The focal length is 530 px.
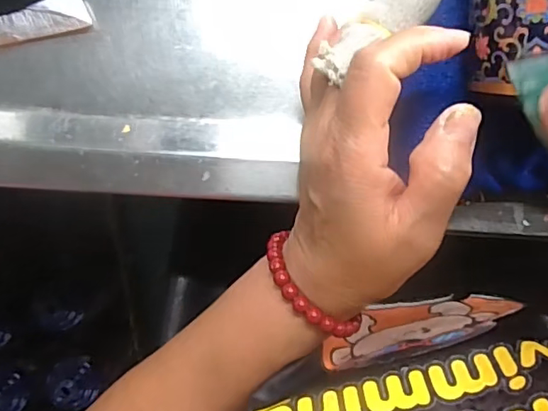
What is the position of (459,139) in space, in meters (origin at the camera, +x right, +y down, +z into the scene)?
(0.074, -0.027, 0.204)

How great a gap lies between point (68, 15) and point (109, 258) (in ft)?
2.163

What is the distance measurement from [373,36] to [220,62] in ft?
0.385

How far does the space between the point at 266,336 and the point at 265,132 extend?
111 mm

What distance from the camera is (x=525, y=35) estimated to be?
196 millimetres

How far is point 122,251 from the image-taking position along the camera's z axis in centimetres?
92.1

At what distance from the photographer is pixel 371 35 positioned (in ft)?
0.694

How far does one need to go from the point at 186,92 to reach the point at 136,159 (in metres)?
0.047

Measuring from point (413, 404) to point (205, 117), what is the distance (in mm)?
182

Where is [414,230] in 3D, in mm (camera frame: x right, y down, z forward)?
(56, 9, 209)

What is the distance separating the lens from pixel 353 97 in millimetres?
201

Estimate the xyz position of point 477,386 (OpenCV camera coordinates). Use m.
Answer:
(0.081, 0.070, 0.210)

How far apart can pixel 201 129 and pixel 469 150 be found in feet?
0.503

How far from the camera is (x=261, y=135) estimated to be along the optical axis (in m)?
0.299

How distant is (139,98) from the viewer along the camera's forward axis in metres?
0.306

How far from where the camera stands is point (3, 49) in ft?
1.010

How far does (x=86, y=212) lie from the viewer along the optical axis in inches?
35.55

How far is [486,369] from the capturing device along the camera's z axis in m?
0.214
